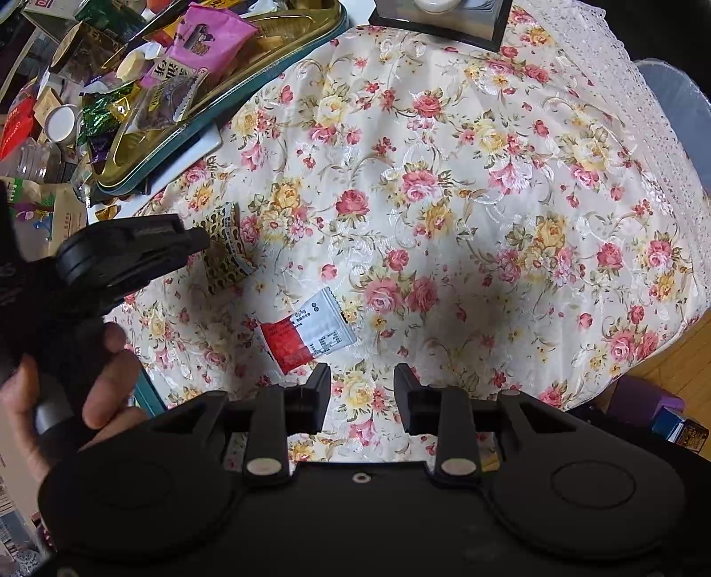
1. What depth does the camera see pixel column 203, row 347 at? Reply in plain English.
In camera coordinates, pixel column 203, row 347 has a depth of 0.295 meters.
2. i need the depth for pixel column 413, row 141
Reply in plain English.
The camera is separated from pixel column 413, row 141 by 0.246 meters.
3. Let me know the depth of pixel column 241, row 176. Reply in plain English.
Seen from the camera, pixel column 241, row 176 lies at a depth of 0.278 meters.
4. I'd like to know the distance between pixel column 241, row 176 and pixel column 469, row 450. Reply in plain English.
Pixel column 241, row 176 and pixel column 469, row 450 are 0.291 meters apart.
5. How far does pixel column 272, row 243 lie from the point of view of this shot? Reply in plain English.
The camera sees pixel column 272, row 243 at a depth of 0.274 meters.
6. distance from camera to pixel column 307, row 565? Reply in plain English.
The camera is separated from pixel column 307, row 565 by 0.034 meters.
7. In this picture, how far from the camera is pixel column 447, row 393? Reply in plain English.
The camera depth at pixel column 447, row 393 is 0.090 meters.
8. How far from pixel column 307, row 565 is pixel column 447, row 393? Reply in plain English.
Measured in 3D, the distance from pixel column 447, row 393 to pixel column 307, row 565 is 0.065 meters.
